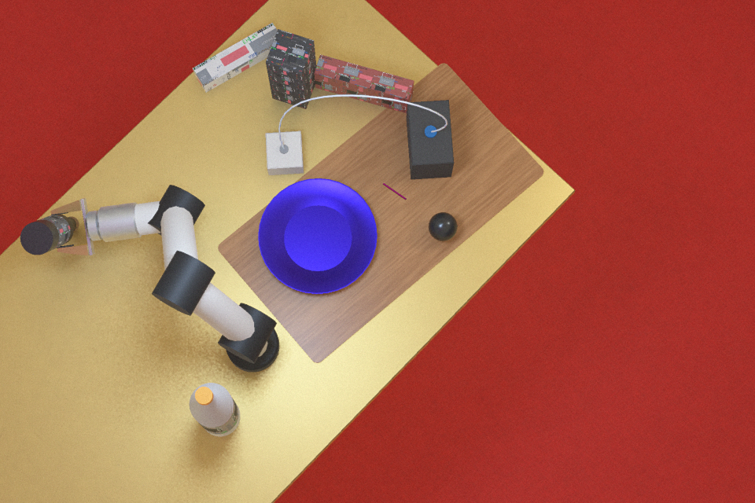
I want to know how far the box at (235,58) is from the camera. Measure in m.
2.98
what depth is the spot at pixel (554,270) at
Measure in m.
3.67
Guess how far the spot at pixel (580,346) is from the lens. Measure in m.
3.63
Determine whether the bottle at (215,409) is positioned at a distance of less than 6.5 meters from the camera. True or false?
True
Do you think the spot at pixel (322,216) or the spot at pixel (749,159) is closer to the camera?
spot at pixel (322,216)
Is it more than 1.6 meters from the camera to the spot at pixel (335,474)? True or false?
True
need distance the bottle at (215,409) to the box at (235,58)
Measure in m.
0.75
